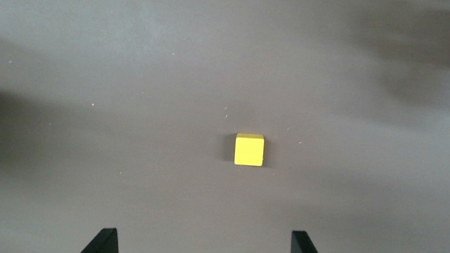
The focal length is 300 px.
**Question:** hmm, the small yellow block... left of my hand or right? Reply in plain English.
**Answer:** Right!

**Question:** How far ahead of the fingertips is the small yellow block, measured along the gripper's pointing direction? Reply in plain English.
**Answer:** Approx. 362 mm.

